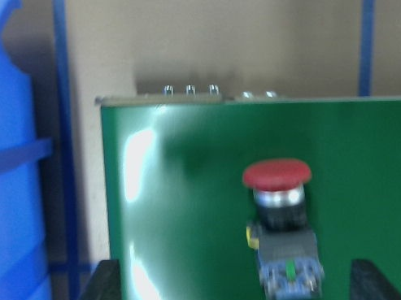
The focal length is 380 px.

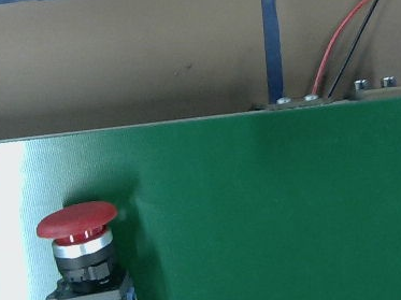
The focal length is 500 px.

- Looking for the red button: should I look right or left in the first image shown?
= right
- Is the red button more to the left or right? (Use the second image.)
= left
